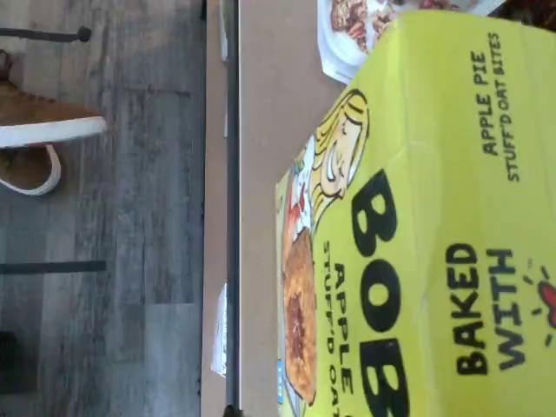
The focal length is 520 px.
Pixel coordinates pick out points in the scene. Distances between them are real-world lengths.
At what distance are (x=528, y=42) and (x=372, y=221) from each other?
0.207 feet

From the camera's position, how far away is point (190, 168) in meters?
1.022

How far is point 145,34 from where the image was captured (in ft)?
3.538

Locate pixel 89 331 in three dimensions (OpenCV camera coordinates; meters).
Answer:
(-0.340, 0.196, 0.913)

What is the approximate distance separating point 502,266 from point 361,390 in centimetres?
5.1

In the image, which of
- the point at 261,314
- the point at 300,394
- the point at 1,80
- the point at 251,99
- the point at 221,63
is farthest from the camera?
the point at 221,63

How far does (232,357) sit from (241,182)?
9.0 centimetres

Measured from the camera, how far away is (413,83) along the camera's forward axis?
0.436 ft

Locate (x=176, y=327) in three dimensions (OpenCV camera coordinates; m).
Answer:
(-0.195, 0.195, 0.941)

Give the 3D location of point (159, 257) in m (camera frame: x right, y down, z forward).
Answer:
(-0.233, 0.073, 0.967)

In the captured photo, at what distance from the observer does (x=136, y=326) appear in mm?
929

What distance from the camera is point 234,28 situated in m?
0.310

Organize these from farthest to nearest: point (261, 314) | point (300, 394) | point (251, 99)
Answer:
point (251, 99)
point (261, 314)
point (300, 394)

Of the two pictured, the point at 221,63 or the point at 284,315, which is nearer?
the point at 284,315

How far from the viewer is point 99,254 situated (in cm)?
94.9

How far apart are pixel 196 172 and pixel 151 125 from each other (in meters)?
0.129

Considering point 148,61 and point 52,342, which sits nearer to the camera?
point 52,342

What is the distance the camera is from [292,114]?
0.292 metres

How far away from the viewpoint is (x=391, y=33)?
14.0 centimetres

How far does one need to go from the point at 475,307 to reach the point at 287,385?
124 mm

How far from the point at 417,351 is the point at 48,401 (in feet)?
2.980

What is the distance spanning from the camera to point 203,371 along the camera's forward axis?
0.872 metres

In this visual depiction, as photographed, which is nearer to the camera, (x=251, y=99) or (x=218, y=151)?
(x=251, y=99)
